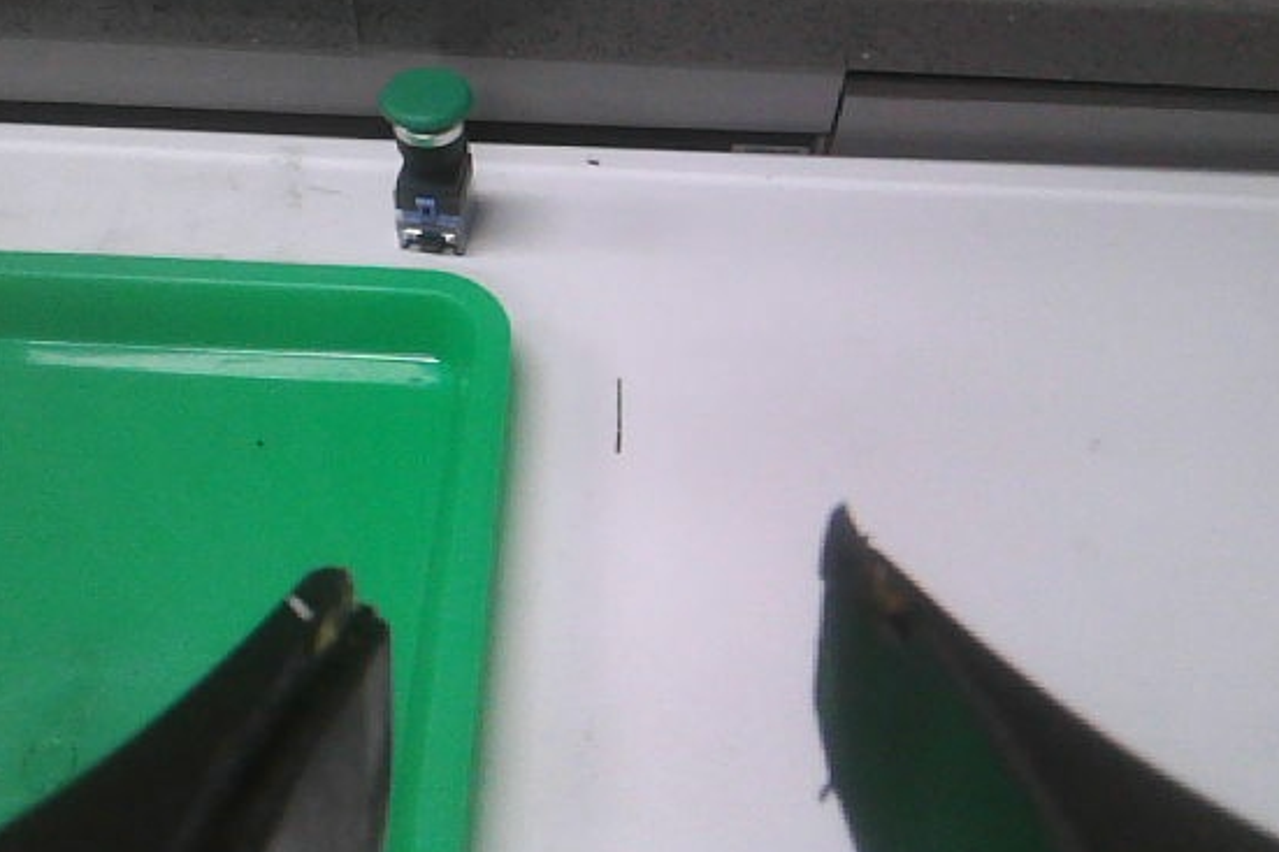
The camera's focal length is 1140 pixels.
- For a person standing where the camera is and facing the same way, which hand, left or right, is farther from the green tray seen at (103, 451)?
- right
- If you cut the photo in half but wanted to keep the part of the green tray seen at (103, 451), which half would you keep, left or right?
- left
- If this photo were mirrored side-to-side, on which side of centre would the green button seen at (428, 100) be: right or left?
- right
